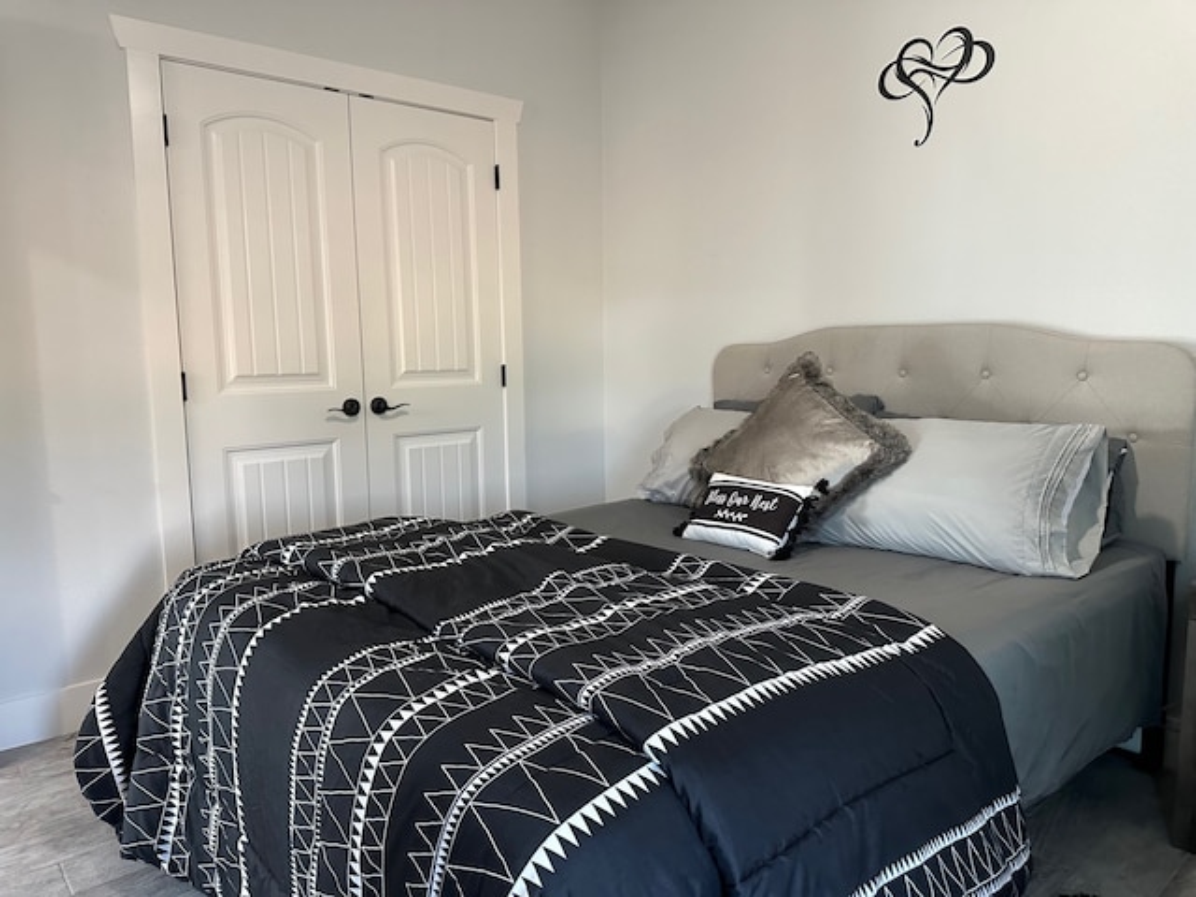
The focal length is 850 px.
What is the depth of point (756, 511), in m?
2.221
